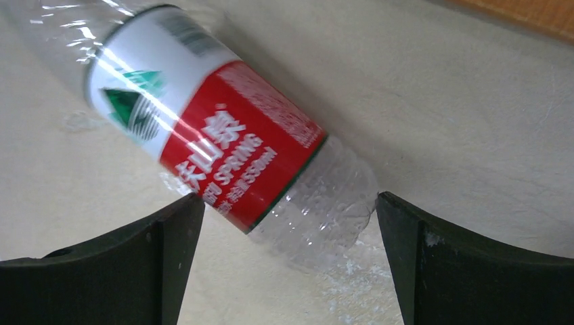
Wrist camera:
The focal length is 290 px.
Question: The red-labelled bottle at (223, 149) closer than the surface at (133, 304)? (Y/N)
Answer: N.

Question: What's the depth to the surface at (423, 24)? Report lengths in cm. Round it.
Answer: 14 cm.

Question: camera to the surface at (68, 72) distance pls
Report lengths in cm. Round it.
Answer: 18 cm.

